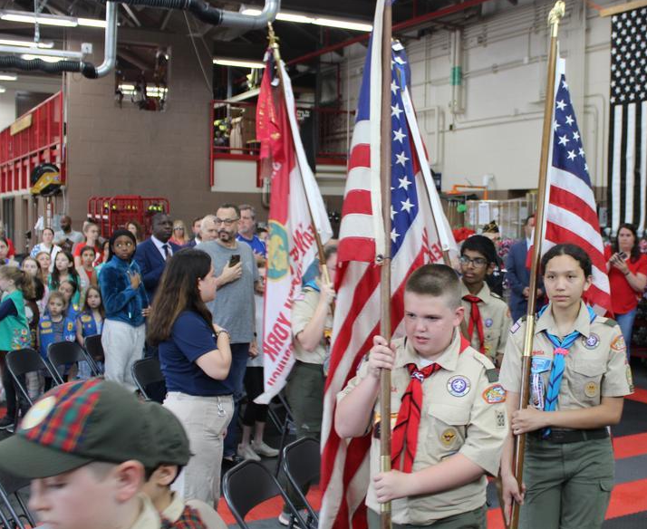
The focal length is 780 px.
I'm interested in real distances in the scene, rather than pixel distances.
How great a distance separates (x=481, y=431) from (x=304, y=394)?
2.57 metres

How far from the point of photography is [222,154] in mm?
16649

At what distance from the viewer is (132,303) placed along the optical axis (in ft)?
21.6

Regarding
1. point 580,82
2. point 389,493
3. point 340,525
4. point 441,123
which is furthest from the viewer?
point 441,123

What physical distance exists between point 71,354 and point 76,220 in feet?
28.9

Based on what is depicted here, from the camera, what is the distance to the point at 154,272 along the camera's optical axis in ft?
23.3

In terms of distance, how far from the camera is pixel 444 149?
50.8ft

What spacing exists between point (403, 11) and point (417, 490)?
1489 cm

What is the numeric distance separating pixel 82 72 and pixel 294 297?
5604 mm

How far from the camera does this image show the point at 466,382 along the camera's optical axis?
244 centimetres

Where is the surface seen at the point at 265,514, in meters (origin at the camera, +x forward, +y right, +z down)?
(4.99, -0.38, 1.63)

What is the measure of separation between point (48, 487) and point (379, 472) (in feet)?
4.34

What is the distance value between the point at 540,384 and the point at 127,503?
215 centimetres

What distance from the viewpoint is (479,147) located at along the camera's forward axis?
1455 cm

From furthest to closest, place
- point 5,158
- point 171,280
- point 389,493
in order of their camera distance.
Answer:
point 5,158 → point 171,280 → point 389,493

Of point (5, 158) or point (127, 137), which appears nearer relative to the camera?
point (127, 137)

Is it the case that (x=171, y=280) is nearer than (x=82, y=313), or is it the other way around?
(x=171, y=280)

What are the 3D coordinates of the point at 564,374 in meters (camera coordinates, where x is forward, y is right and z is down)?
(3.06, 0.95, 0.44)

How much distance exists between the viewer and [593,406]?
3028 millimetres

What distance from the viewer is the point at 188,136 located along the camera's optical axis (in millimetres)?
16303

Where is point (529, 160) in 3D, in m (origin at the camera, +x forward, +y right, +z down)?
(13.32, 3.49, -1.75)

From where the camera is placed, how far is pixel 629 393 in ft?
10.1

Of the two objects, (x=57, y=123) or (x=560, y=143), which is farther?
(x=57, y=123)
